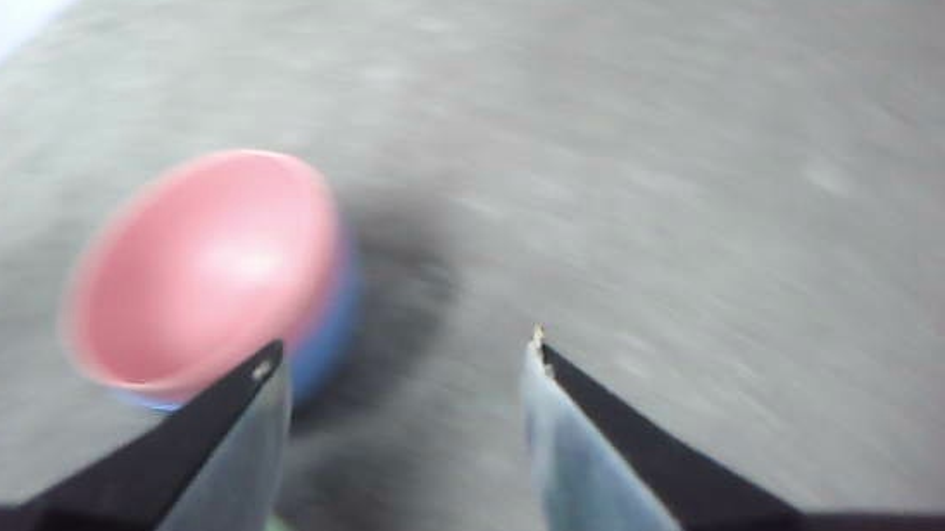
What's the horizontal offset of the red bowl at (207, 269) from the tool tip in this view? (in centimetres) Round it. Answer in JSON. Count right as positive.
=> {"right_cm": -12}
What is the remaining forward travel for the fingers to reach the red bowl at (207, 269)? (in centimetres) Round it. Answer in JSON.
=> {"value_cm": 31}
